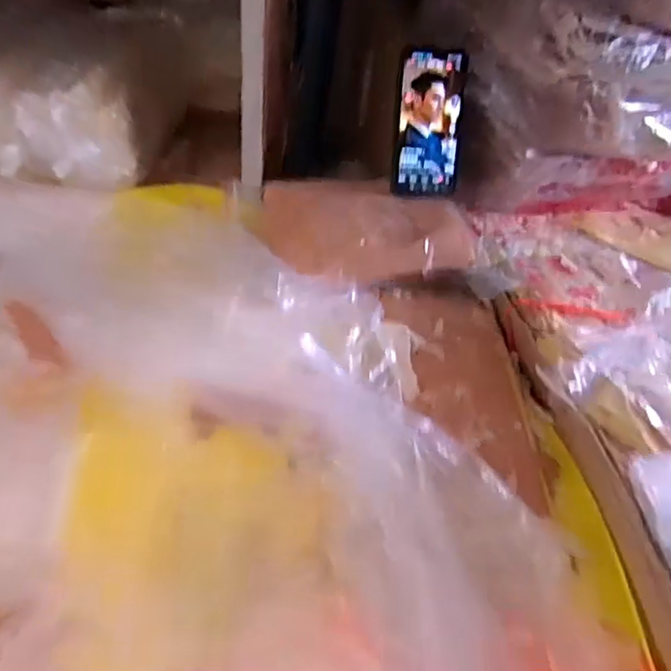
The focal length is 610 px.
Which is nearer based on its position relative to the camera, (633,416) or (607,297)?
(633,416)

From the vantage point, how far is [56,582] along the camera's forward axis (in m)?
0.408

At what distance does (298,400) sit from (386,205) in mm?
292

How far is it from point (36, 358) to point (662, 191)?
699 millimetres

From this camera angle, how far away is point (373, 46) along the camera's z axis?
82.4cm

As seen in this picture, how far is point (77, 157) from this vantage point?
66.5 centimetres

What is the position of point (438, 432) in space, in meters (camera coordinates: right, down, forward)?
(0.079, 0.074, 0.467)

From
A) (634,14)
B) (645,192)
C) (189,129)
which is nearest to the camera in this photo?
(634,14)

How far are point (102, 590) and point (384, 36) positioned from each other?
733 mm

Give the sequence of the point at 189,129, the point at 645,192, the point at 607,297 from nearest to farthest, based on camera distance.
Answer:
1. the point at 607,297
2. the point at 645,192
3. the point at 189,129

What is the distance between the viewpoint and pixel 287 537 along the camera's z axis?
0.442 m

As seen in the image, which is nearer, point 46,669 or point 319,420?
point 46,669

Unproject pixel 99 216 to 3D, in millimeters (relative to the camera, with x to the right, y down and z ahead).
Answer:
(-253, -128, 657)

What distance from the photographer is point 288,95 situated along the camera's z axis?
0.838 m

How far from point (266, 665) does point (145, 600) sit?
90mm

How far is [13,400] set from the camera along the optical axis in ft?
1.569

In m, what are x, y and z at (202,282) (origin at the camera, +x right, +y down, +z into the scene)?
(-0.144, -0.057, 0.660)

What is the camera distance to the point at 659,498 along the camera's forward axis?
38.5 centimetres

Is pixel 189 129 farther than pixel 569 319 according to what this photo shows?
Yes

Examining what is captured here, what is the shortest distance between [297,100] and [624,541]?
0.681 m

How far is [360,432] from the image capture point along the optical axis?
484 mm

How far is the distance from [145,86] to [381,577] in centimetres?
77.7

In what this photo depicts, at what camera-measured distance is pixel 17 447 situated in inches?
18.03
